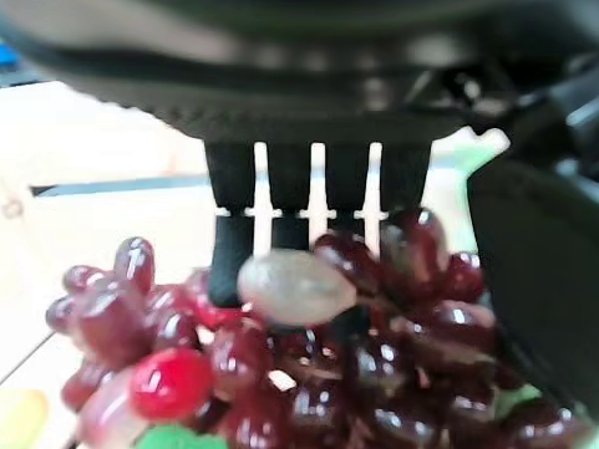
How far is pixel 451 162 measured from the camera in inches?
8.10

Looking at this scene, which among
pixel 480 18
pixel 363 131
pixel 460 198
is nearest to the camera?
pixel 480 18

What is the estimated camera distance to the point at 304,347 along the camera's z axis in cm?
9.1

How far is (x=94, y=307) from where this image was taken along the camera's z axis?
0.097 meters

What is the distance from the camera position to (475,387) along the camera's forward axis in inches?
3.29

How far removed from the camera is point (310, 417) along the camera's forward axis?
3.21 inches

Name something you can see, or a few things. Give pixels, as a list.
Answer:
- red grapes (370,424)

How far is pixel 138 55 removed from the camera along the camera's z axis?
0.184 feet

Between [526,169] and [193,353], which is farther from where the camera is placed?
[193,353]

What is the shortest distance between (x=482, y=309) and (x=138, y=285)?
0.094 m

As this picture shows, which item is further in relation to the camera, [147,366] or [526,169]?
[147,366]

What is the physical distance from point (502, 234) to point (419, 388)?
4.2 cm

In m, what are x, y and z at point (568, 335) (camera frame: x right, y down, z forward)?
(0.047, 0.019, 0.063)

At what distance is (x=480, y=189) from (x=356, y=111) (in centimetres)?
2.7

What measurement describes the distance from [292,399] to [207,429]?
0.072 feet

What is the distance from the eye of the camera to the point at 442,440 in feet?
0.266

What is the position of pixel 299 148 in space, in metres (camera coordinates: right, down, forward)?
(0.000, -0.019, 0.096)

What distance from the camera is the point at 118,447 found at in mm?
83
